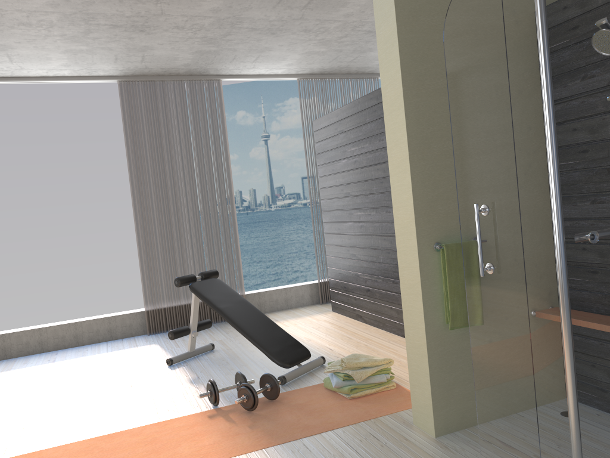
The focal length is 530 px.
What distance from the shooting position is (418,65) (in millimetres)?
2605

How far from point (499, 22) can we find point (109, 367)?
407 centimetres

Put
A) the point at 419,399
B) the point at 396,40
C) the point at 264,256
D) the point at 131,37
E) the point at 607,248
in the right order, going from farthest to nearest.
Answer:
the point at 264,256, the point at 131,37, the point at 419,399, the point at 396,40, the point at 607,248

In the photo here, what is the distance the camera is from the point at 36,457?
9.56 feet

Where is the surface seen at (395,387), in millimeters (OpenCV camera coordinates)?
(576, 1014, 3374)

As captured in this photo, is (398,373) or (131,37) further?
(131,37)

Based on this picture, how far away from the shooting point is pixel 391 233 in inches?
180

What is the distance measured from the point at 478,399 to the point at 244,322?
6.94ft

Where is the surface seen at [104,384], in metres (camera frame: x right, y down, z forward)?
(-1.56, 1.21, 4.12)

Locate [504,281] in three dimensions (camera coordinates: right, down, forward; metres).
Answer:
(0.79, 0.21, 2.10)

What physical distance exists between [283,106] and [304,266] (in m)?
10.8

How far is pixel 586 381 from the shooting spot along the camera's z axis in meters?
1.87

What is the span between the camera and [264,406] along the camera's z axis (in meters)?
3.31

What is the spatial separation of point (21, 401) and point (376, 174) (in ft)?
11.0

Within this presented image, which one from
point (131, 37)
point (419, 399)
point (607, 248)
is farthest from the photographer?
point (131, 37)

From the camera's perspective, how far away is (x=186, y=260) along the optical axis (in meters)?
5.83

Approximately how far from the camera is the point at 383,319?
15.9 feet

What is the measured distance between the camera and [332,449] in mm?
2642

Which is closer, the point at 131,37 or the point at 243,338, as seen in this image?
the point at 131,37

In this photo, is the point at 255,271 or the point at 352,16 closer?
the point at 352,16

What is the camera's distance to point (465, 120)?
221 centimetres

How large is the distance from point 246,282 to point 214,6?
3307 centimetres

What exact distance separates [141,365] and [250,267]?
105 ft
